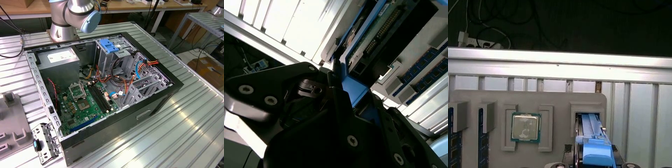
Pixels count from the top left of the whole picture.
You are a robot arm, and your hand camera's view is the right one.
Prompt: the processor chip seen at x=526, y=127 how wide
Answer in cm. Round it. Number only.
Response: 4

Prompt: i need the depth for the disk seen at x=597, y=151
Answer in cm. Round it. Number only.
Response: 12

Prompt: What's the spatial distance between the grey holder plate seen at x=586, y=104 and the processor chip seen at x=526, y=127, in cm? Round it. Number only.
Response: 8

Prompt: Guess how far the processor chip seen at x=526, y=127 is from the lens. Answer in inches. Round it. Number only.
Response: 10

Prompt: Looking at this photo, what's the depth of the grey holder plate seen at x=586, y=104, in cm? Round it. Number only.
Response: 25

